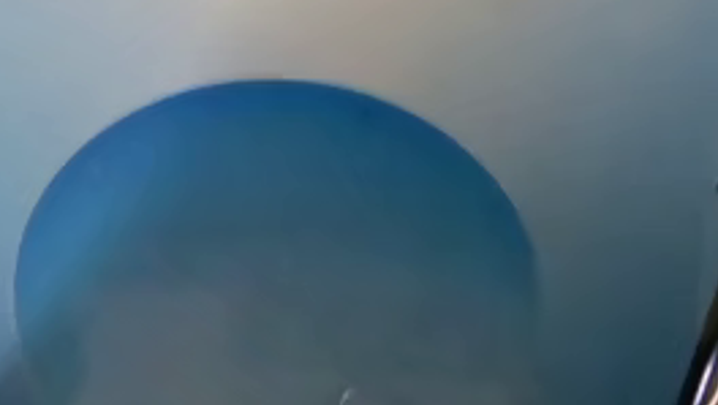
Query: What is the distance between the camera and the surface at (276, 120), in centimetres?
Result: Approximately 6.6cm
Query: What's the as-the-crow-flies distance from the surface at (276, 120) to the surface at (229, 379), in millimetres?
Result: Approximately 24mm
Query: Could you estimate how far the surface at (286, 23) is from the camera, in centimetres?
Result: Approximately 6.3cm
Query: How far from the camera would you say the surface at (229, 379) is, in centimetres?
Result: Approximately 7.6cm
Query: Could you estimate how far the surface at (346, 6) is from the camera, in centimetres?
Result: Approximately 6.3cm
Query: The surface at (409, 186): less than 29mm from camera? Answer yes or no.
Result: No
